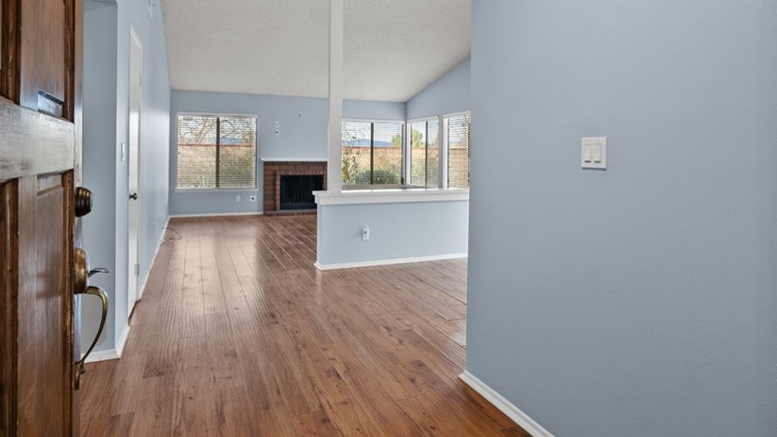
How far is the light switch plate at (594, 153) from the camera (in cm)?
168.9
